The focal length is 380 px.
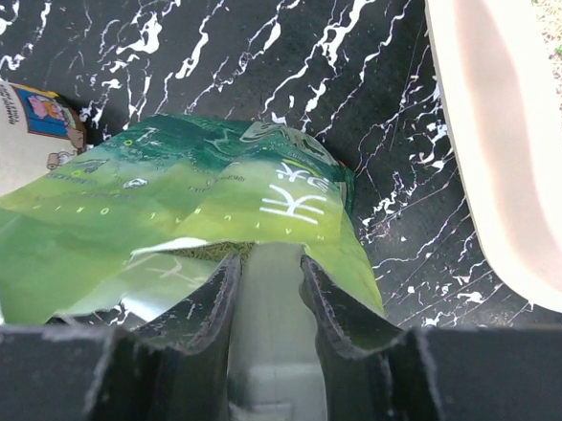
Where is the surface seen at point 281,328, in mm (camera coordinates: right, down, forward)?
(0, 35, 110)

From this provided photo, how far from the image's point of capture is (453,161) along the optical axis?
1.093 ft

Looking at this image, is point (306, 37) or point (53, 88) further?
point (53, 88)

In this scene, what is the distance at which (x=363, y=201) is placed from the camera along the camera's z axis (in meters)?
0.353

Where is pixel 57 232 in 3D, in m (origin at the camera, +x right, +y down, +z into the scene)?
(-0.097, 0.010, 0.161)

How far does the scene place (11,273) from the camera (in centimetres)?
13.5

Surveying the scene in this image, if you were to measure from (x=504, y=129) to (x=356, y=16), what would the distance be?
18.8cm

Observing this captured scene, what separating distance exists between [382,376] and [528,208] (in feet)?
0.684

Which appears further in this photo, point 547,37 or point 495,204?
point 547,37

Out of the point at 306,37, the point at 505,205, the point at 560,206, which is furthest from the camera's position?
the point at 306,37

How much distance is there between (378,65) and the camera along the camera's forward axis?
1.114 ft

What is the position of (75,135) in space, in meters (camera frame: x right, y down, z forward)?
(-0.216, -0.079, 0.390)

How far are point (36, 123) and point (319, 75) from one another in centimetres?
26.7

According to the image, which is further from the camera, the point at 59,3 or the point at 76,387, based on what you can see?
the point at 59,3

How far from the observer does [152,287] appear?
0.140 m

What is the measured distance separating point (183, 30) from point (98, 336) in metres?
0.401

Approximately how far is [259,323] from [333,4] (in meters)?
0.325

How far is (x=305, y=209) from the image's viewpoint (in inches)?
7.60

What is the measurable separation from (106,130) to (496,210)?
377mm

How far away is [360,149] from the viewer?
350 mm

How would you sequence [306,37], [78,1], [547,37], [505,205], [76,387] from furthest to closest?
[78,1] > [306,37] > [547,37] > [505,205] > [76,387]

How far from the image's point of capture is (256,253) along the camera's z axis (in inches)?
5.88

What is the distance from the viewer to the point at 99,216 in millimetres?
174
